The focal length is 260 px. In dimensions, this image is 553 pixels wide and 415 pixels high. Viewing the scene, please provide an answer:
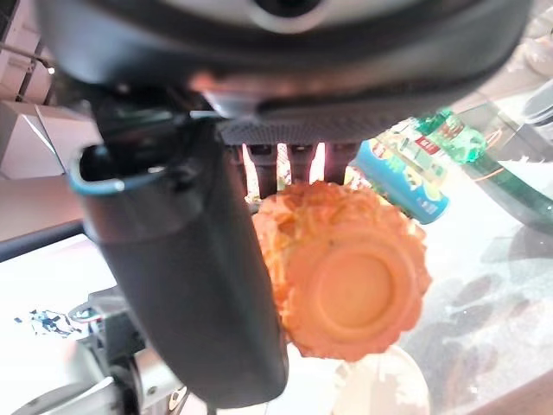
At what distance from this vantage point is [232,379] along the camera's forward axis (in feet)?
0.28

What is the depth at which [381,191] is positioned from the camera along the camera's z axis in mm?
428

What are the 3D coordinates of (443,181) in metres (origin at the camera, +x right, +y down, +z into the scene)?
(0.297, -0.060, 0.459)

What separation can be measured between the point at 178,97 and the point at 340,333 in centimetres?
9.2

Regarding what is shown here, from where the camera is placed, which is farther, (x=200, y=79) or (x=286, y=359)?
(x=286, y=359)

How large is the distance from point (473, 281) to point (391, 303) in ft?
1.22

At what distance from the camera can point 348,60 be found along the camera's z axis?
0.05 m

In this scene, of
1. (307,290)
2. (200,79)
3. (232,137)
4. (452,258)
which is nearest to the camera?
(200,79)

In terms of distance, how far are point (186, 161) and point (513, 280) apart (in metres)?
0.46

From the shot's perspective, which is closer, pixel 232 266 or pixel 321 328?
pixel 232 266

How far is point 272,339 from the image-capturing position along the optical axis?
0.08 metres

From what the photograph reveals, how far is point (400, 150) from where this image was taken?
0.46m

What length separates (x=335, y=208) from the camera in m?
0.10

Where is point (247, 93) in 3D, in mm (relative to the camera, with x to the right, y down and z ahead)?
(-5, -24, 51)

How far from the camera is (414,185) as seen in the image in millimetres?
401

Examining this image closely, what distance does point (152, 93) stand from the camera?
0.165 ft

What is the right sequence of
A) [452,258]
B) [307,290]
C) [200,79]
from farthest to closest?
[452,258], [307,290], [200,79]

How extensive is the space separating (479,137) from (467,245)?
18.3 centimetres

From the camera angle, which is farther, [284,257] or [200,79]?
[284,257]

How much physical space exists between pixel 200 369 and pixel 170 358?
0.01 m

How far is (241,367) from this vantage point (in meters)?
0.08

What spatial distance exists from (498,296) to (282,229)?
0.40m

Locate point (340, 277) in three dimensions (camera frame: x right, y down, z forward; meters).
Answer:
(0.023, 0.022, 0.093)
